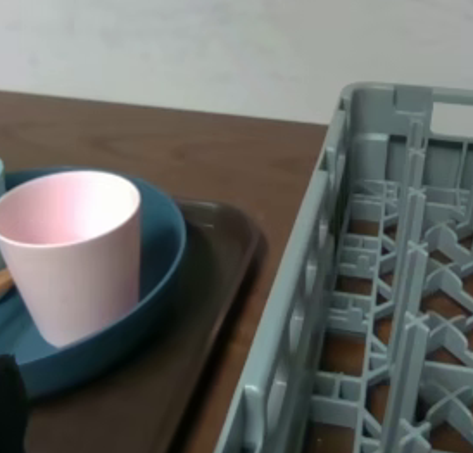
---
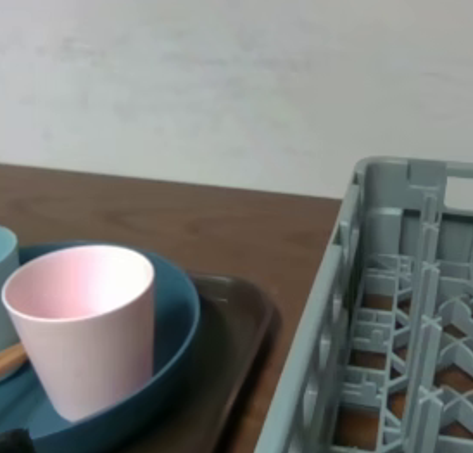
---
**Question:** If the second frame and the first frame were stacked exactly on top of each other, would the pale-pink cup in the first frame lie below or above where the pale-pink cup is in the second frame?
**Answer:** above

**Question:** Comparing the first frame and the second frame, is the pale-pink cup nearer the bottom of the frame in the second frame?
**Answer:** yes

